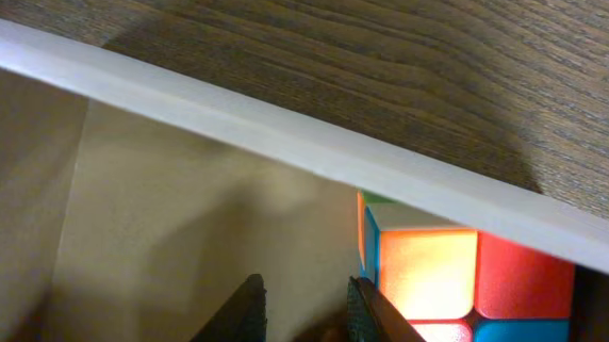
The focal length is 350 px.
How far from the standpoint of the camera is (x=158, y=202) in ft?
0.48

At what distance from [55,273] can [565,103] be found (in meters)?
0.22

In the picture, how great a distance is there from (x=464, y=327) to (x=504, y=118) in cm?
7.9

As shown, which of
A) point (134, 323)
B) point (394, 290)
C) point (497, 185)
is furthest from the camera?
point (134, 323)

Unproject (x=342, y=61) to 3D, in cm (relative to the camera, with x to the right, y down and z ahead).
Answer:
(1.4, -4.2, 13.0)

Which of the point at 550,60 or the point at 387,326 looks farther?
the point at 550,60

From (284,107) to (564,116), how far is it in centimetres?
10.7

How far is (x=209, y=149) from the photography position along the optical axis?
139mm

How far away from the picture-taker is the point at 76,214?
0.15 meters

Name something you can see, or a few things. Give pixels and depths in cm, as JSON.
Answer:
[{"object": "glossy tiled cube", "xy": [440, 285], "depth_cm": 9.3}]

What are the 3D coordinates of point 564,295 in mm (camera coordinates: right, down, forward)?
(71, 34, 92)

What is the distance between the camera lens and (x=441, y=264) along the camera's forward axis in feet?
0.30

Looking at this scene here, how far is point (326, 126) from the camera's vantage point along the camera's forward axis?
0.13 m

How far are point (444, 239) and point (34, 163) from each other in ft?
0.47

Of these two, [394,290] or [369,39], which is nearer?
[394,290]

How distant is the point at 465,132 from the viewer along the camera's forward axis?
13.1 cm

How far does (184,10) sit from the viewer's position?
132mm

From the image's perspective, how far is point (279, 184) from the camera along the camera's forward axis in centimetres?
13.9
